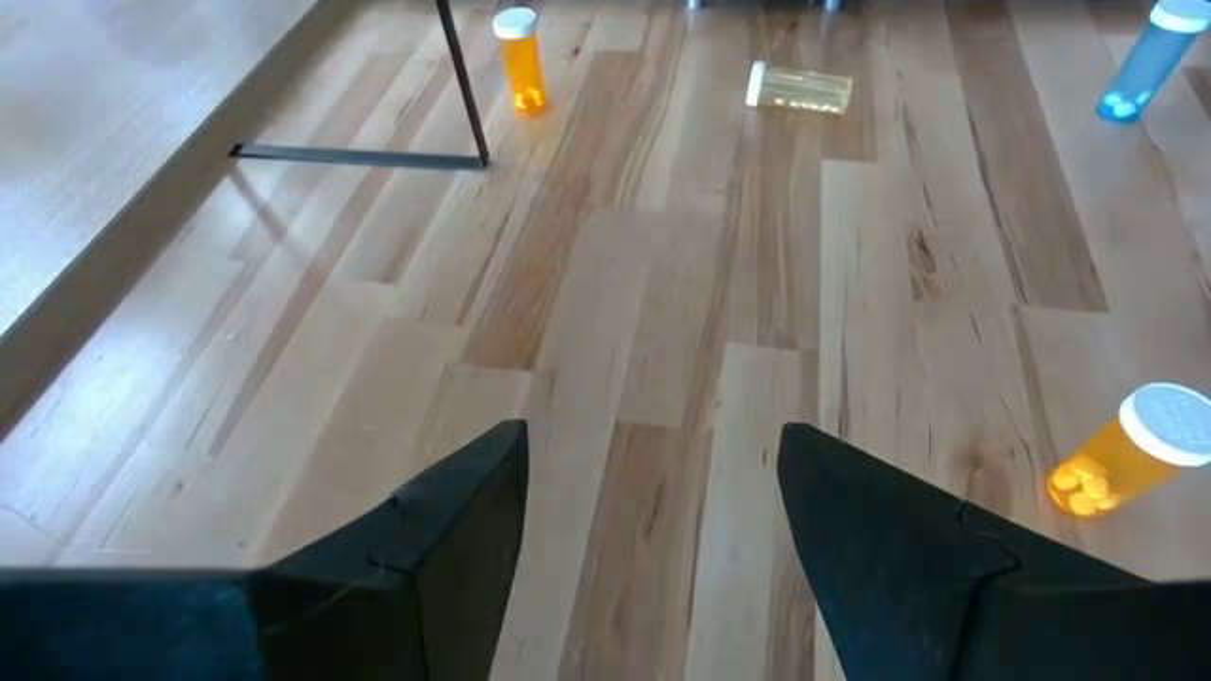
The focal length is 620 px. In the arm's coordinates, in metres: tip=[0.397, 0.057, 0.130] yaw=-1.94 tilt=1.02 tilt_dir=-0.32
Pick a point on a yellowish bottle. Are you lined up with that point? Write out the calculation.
Yellowish bottle: pixel (1155, 443)
Spot straight below the gripper: (676, 640)
Offset right in the image ≈ 0.151 m
Offset up in the image ≈ 0.039 m
Image right, in the arm's axes = (cos(yaw), sin(yaw)) = (cos(-1.94), sin(-1.94)) = (-0.361, -0.933)
Image up, in the arm's axes = (-sin(yaw), cos(yaw)) = (0.933, -0.361)
Move = offset right × image right + offset up × image up = 0.151 × (-0.361, -0.933) + 0.039 × (0.933, -0.361) = (-0.018, -0.155) m
New position = tip + move = (0.397, 0.057) + (-0.018, -0.155) = (0.379, -0.098) m
Length of the move = √((-0.018)² + (-0.155)²) = 0.156 m
Lined up (within 0.02 m)? 0.156 ≥ 0.02, so no
